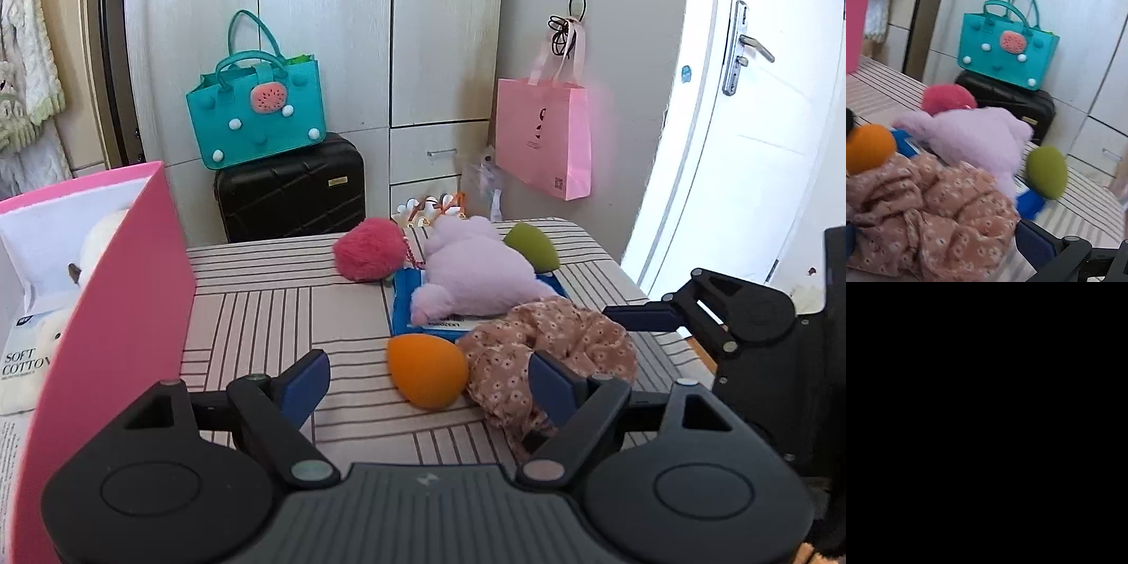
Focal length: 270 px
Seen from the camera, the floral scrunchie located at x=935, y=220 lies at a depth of 128 mm.
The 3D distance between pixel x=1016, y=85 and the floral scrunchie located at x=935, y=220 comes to 823 mm.
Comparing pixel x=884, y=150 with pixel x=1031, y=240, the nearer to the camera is pixel x=1031, y=240.
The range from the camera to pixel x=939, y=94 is 282 mm.
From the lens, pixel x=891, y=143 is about 185 mm away.
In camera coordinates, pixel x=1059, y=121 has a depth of 1096 mm.
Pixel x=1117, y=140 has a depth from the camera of 1046 mm.
